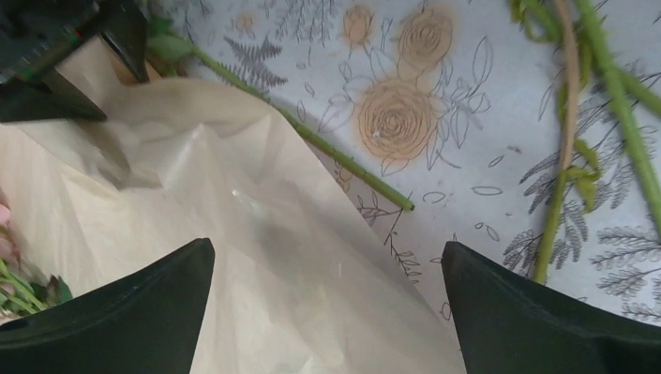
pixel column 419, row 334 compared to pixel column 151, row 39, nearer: pixel column 419, row 334
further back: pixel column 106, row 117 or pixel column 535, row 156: pixel column 106, row 117
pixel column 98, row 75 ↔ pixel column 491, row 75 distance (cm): 22.6
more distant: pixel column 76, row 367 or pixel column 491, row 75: pixel column 491, row 75
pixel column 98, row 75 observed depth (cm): 24.9
